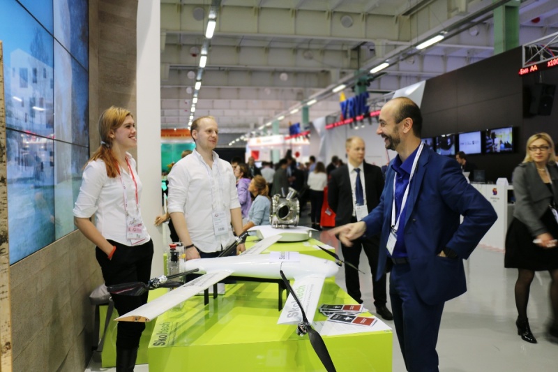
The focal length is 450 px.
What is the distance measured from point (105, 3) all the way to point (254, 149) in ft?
63.8

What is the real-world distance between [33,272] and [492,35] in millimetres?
12699

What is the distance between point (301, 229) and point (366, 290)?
1563 millimetres

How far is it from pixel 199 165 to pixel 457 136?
31.4ft

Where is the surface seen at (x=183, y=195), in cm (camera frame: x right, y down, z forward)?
(-56, 5, 262)

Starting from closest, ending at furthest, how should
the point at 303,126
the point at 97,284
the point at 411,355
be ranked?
1. the point at 411,355
2. the point at 97,284
3. the point at 303,126

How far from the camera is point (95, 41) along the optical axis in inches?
151

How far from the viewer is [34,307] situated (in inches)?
83.2

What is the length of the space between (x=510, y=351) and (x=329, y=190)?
1837 mm

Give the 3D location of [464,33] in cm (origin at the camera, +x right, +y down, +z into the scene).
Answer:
(484, -396, 1174)

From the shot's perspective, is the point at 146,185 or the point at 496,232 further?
the point at 496,232

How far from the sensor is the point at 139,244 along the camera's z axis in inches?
90.2

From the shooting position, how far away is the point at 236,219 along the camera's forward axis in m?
2.94

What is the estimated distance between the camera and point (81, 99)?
3330 mm

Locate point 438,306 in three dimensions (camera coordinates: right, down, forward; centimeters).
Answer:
(68, 52, 193)

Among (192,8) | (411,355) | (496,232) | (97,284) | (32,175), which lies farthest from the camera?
(192,8)

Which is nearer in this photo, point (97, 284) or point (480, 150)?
point (97, 284)

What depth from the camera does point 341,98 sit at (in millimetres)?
16922

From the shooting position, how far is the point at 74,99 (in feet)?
10.3

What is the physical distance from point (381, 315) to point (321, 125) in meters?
14.7

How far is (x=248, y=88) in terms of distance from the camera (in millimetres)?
19750

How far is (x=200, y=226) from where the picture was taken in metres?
2.65

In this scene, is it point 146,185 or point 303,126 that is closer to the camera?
point 146,185
